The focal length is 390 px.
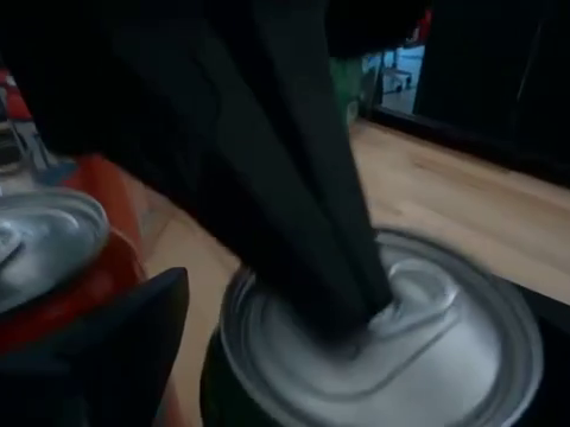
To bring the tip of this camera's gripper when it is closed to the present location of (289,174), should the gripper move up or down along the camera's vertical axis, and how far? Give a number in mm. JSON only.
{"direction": "up", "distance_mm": 27}

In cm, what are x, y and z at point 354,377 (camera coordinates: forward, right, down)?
(7.0, 1.3, 3.0)

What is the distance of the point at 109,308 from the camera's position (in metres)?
0.077

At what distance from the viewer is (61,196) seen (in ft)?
0.344

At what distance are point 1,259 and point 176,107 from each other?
55mm

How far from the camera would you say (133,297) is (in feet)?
0.272

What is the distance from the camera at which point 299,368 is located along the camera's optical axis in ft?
0.238

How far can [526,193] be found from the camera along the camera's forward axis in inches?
14.31

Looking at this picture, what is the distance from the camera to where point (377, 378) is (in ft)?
0.229

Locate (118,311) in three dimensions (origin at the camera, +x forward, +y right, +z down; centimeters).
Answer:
(7.5, -3.3, 1.9)

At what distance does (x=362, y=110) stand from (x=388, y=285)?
0.475 metres

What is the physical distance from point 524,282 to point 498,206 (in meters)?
0.105

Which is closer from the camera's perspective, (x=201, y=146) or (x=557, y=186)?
(x=201, y=146)

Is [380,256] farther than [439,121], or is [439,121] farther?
[439,121]

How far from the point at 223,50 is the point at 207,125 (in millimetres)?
15

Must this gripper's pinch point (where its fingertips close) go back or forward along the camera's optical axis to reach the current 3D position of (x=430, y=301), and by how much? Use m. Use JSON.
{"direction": "back", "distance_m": 0.029}

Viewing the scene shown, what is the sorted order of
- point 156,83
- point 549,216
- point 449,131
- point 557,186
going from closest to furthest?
point 156,83 < point 549,216 < point 557,186 < point 449,131

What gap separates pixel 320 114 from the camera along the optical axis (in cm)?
7.7

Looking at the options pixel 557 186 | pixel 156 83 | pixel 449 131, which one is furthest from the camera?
pixel 449 131

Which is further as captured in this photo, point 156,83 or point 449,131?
point 449,131

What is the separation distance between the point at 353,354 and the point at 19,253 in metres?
0.078

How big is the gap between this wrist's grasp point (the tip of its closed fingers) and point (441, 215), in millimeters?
260

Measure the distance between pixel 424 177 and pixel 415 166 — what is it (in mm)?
25

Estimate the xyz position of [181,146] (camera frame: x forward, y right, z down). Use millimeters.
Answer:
(74, -20, -13)

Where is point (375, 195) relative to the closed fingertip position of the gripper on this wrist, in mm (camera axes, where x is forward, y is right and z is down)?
(258, 77, -37)

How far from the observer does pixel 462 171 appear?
0.409 metres

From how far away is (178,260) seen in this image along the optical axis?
28.8 centimetres
